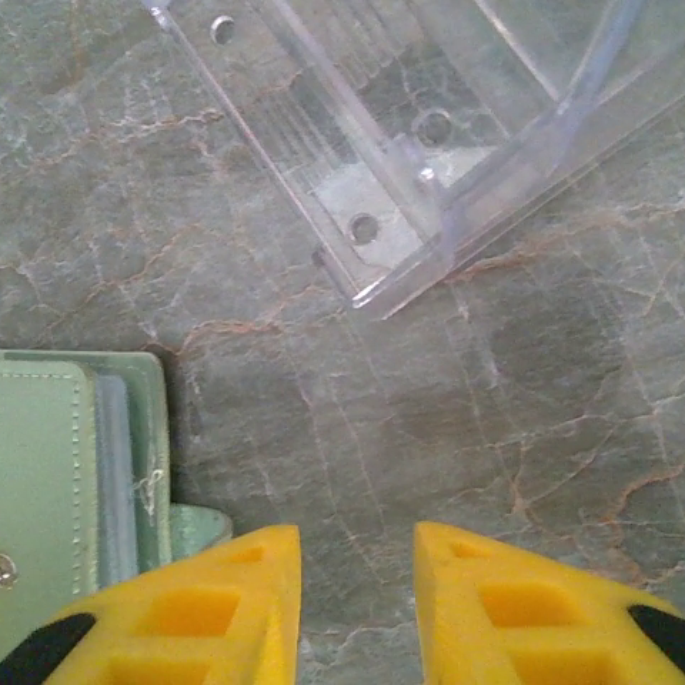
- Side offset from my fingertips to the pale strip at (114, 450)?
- 2.4 in left.
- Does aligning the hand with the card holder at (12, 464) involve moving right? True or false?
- False.
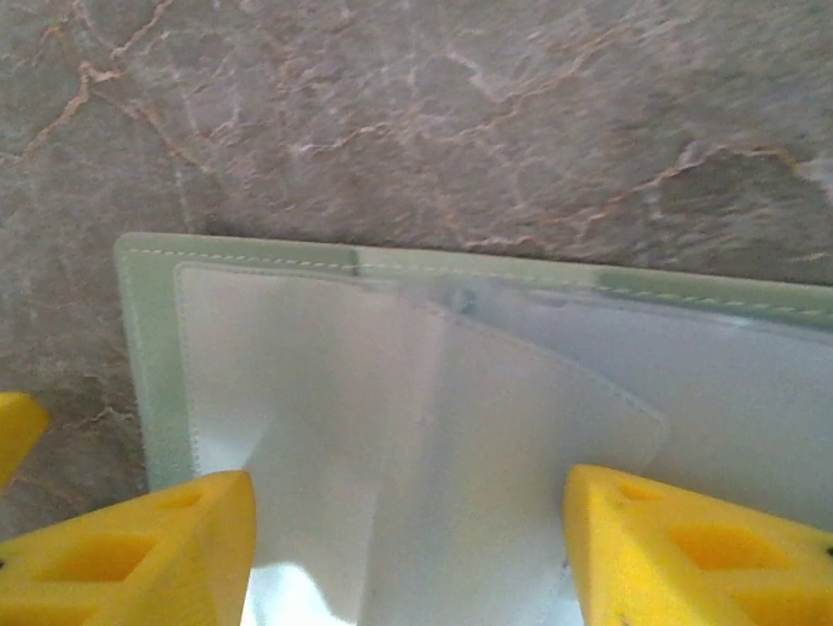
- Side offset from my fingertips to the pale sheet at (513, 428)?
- 0.7 in right.
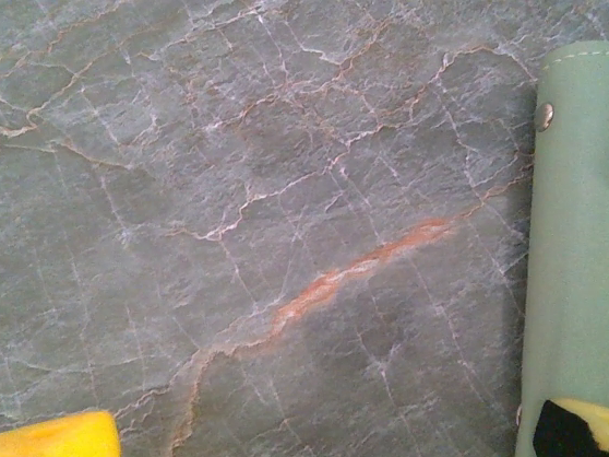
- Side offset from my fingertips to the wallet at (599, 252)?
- 2.5 in right.
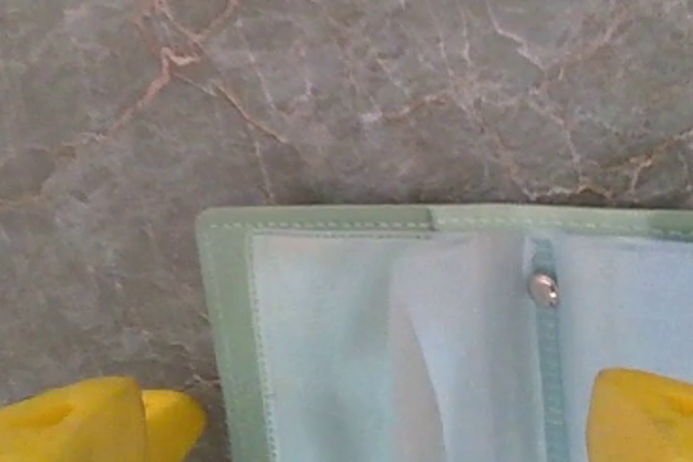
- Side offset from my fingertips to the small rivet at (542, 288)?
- 1.4 in right.
